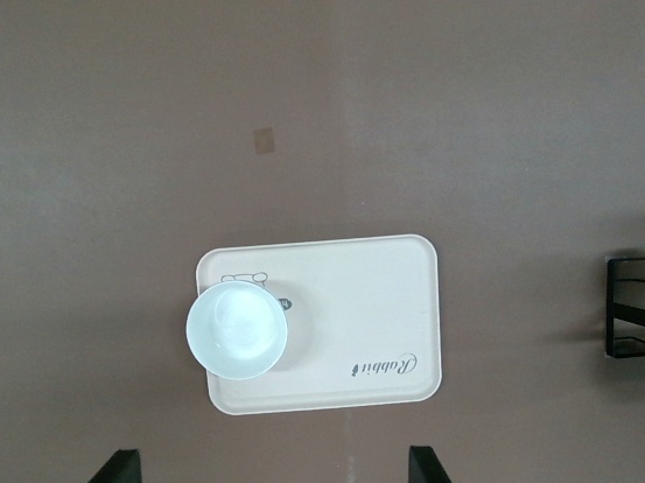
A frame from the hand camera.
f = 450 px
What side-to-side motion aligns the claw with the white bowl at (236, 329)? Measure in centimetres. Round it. Left 8 centimetres.
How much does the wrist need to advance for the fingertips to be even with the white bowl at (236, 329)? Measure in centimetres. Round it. 41 centimetres.
